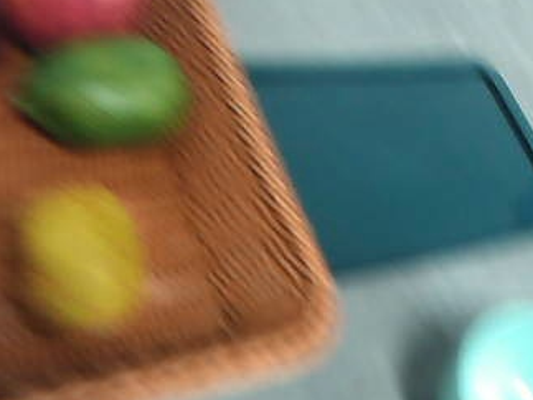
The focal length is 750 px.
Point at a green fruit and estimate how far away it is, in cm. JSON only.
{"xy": [109, 91], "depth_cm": 36.7}
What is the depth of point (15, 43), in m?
0.410
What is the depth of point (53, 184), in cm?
38.5
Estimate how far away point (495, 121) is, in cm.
57.1
